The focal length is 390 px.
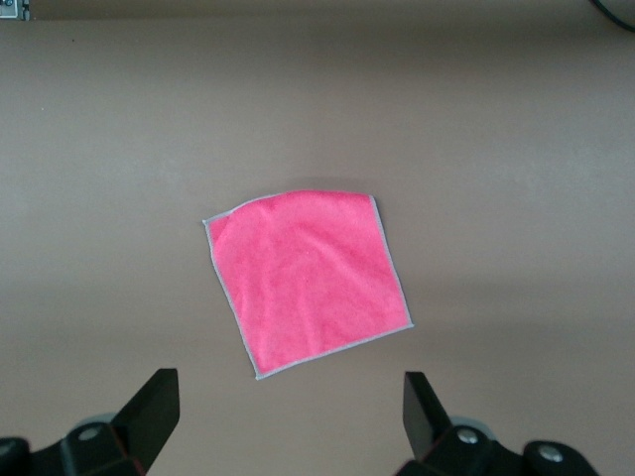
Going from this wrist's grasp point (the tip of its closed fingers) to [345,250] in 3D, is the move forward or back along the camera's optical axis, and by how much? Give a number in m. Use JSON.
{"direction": "forward", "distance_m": 0.360}

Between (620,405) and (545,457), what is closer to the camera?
(545,457)

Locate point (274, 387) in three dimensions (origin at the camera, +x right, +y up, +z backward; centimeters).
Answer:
(-6.4, -20.8, -53.8)

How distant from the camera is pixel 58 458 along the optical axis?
3.90 inches

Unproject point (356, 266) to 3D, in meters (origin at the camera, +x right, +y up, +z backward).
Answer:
(0.050, -0.036, -0.525)

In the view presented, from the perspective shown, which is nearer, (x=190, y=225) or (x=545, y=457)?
(x=545, y=457)

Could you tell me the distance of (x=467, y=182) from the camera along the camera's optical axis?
0.52 metres

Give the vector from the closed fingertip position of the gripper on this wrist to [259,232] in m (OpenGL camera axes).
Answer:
(-0.071, 0.069, -0.358)

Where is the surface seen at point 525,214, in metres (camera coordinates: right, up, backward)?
(0.278, 0.034, -0.517)

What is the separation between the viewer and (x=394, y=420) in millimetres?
534

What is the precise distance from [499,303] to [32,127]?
69.5 cm

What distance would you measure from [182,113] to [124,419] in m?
0.49

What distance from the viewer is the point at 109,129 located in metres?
0.53

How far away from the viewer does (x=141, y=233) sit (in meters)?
0.54

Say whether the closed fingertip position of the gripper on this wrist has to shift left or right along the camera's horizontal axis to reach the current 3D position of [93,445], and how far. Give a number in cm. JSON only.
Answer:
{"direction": "left", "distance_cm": 4.9}

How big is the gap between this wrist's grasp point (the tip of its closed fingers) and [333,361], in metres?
0.39

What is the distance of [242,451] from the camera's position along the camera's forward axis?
21.40 inches

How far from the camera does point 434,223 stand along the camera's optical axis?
0.52 meters

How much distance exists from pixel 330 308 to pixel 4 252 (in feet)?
1.55

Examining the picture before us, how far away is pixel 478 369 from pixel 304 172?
1.194ft

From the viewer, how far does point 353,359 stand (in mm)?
533

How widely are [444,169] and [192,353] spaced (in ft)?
1.42

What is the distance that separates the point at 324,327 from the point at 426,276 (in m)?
0.16

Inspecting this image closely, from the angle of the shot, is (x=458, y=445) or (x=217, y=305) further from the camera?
(x=217, y=305)

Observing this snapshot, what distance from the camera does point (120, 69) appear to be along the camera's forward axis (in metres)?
0.53
